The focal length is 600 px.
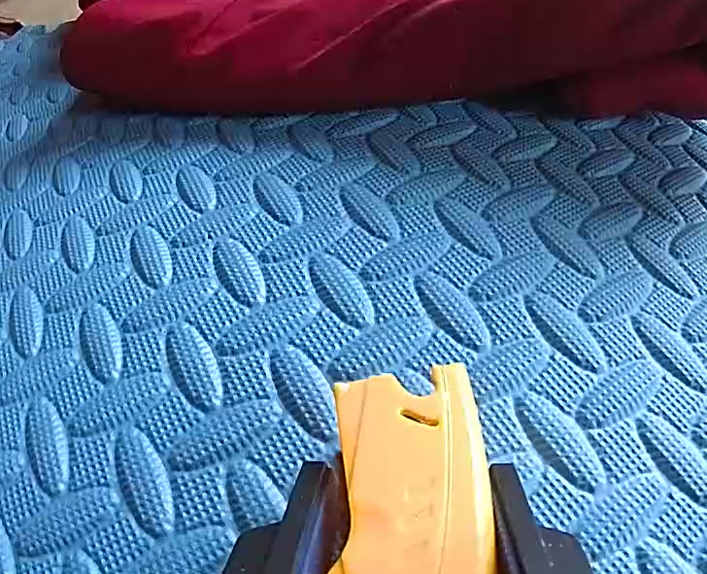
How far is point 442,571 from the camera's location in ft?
0.28

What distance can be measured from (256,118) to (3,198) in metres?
0.11

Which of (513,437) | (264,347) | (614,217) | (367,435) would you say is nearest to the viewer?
(367,435)

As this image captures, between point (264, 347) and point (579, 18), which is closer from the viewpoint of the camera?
point (264, 347)

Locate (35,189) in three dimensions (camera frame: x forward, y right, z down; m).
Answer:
(0.218, -0.131, -0.041)

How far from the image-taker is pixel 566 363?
0.15m

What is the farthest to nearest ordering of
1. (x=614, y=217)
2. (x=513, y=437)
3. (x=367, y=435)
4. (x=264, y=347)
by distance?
(x=614, y=217) → (x=264, y=347) → (x=513, y=437) → (x=367, y=435)

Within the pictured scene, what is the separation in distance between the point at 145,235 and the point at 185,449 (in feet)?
0.28

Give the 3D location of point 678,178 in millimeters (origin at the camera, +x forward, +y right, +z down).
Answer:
(201, 123, -43)

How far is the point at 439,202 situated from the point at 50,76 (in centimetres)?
25.2

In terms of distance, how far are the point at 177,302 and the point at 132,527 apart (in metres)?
0.07

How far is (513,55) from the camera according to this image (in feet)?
0.67

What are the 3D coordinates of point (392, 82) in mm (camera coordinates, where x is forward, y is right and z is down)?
(222, 14, -80)

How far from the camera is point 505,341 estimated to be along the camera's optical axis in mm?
154

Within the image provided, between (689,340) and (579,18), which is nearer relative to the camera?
(689,340)

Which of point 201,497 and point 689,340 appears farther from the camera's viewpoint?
point 689,340

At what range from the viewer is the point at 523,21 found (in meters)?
0.20

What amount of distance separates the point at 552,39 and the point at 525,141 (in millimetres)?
41

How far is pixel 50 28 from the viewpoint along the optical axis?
1.211ft

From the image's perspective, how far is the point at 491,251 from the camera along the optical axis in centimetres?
17.7

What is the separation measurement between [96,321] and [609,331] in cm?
14.8

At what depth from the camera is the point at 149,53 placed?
0.23 m

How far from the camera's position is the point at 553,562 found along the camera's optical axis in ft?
0.27
